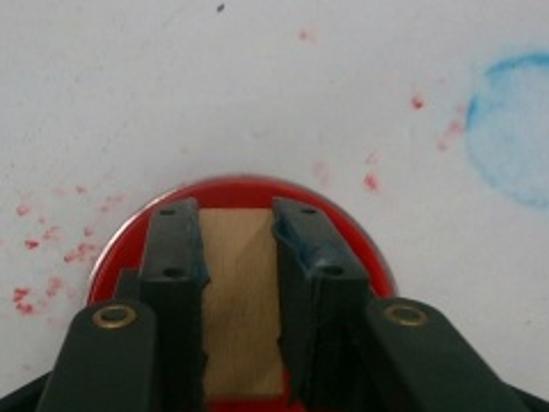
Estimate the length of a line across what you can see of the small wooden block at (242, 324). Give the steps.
Real span ~ 4.1 cm
Opposite edges: (239, 210), (245, 400)
Span in the image = sqrt((245 - 239)**2 + (400 - 210)**2) = 190 px
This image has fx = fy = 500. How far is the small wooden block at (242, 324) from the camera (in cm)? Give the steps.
Depth = focal length * real span / span in the image = 500 * 4.1 / 190 = 10.8 cm
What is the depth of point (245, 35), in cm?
15.8
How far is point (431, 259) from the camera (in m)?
0.136
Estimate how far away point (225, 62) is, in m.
0.156
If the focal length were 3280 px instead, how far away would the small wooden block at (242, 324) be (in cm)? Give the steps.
Depth = focal length * real span / span in the image = 3280 * 4.1 / 190 = 70.8 cm
